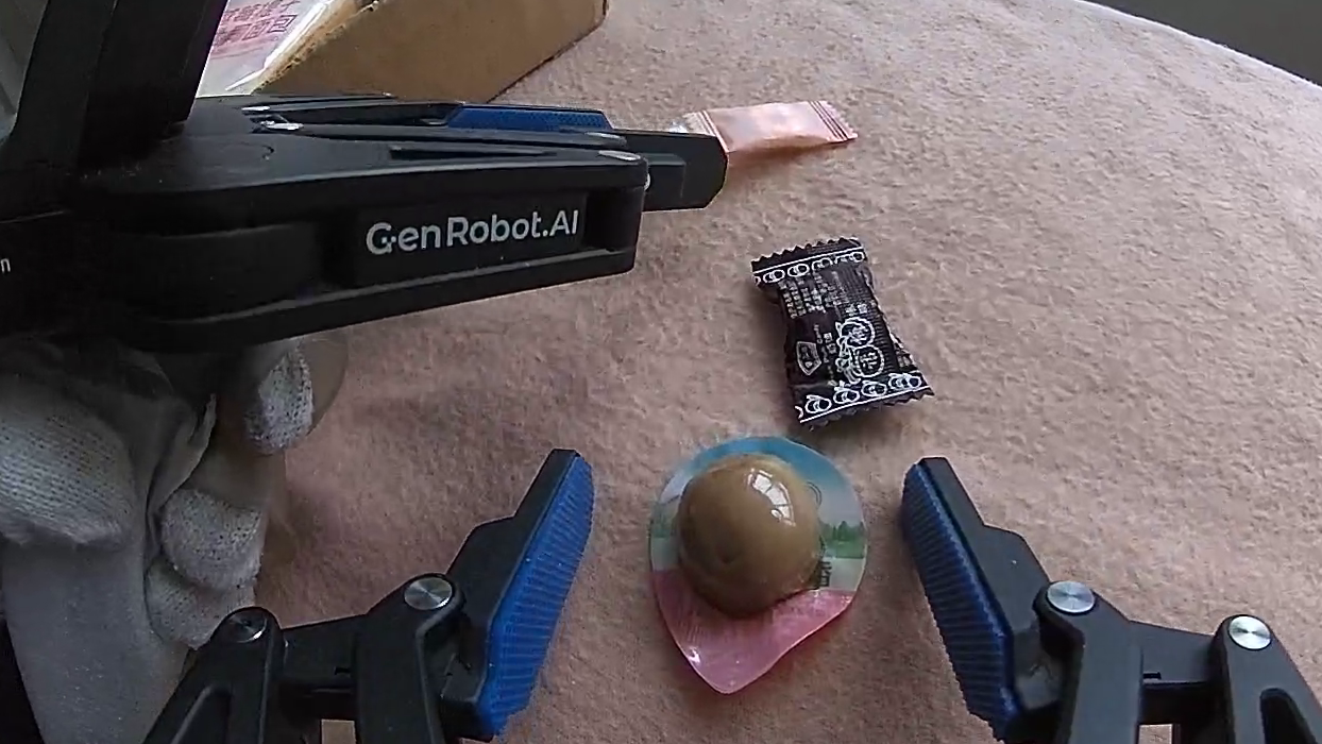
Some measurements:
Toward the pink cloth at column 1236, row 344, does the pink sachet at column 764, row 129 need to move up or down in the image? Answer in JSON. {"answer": "down"}
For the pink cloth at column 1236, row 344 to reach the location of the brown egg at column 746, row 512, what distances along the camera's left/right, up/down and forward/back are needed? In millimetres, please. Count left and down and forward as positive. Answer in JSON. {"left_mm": 127, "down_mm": 24, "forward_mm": -27}
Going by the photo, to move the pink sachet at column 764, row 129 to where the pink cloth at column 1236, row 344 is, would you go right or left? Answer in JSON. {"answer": "right"}
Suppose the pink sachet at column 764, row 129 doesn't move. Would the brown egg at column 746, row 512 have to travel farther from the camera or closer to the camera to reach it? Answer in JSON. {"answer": "farther"}
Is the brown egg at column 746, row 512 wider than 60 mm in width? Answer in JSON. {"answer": false}
